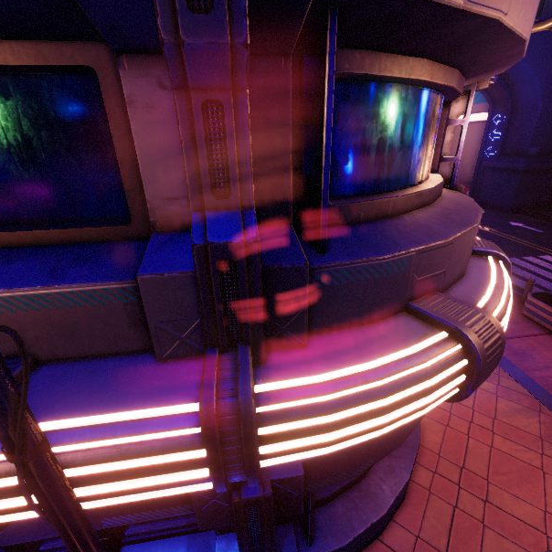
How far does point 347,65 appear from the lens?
2254 millimetres

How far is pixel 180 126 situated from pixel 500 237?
24.4m

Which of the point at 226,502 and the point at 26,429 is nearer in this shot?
the point at 26,429

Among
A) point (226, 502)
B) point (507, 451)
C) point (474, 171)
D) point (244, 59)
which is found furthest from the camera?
point (474, 171)

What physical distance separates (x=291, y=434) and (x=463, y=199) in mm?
4110

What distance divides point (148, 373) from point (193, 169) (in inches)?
59.6

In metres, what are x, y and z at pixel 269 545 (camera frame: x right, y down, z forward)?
(-0.08, 3.08, 3.38)

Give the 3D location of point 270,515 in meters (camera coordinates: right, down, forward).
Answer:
(-0.06, 2.55, 3.14)

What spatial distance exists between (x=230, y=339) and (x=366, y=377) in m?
1.03

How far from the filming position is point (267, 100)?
213 cm

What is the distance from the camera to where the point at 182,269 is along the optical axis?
206cm

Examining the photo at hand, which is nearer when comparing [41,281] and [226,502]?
[41,281]

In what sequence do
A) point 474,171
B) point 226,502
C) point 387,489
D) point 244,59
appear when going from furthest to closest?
point 474,171, point 387,489, point 226,502, point 244,59

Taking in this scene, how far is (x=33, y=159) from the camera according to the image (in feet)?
7.78

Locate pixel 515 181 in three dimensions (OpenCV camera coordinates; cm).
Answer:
(2113, -834, 2524)

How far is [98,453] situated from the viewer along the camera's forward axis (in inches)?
68.9

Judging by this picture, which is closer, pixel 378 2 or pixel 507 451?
pixel 378 2

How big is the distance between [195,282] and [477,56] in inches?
131

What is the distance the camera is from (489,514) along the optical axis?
5.28 metres

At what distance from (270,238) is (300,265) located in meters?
0.40

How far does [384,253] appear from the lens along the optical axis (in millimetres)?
2477

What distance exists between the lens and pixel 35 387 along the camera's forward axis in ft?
6.99

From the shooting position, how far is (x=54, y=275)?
2.19m
